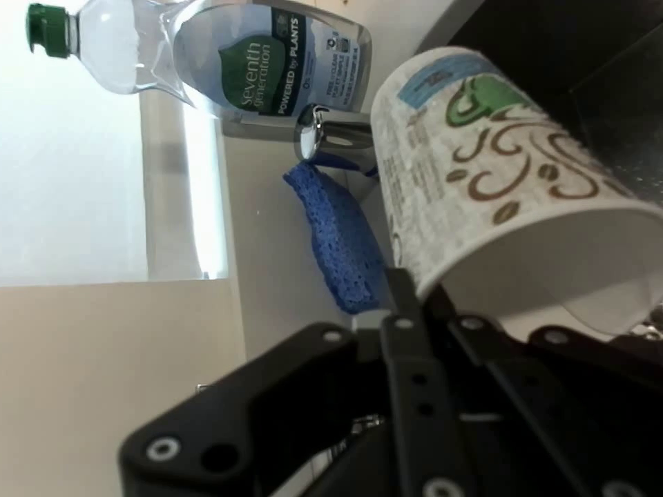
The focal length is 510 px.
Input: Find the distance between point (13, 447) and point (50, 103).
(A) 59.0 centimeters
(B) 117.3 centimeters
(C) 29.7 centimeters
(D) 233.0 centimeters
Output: C
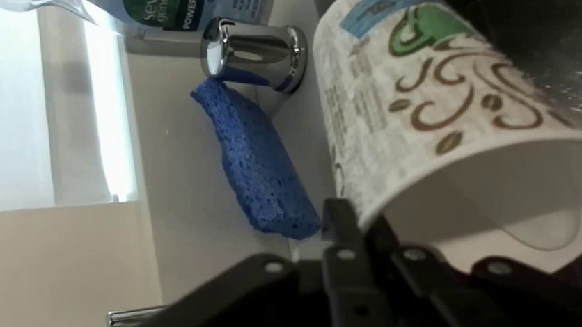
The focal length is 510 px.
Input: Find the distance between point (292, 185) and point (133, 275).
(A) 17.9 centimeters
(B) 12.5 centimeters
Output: B
